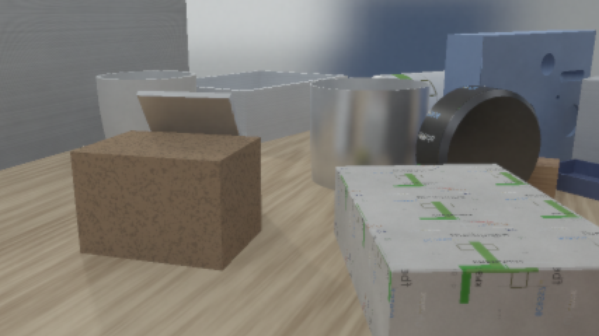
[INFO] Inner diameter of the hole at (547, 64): 0.019 m
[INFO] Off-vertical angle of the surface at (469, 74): 0 degrees
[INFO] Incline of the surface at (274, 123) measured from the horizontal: 90 degrees
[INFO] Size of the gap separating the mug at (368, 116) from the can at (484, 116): 0.029 m
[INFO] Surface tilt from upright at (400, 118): 1 degree
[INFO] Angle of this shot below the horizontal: 14 degrees
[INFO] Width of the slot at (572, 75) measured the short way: 0.009 m
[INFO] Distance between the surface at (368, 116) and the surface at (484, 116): 0.085 m
